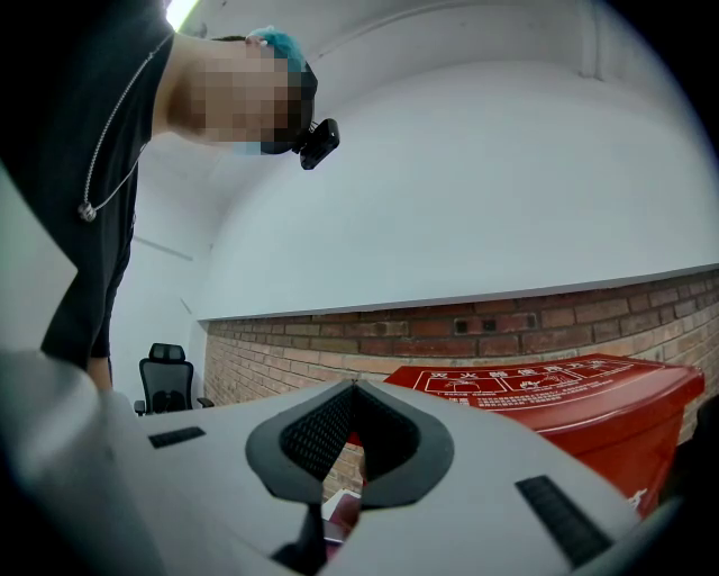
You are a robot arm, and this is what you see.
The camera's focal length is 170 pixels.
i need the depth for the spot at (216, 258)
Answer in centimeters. Its depth is about 135 cm.
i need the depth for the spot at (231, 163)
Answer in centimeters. Its depth is about 144 cm.
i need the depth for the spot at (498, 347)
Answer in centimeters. Its depth is about 36 cm.
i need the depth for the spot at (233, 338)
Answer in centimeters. Its depth is about 113 cm.
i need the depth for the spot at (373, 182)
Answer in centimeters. Its depth is about 52 cm.
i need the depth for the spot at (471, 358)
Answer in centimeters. Its depth is about 38 cm.
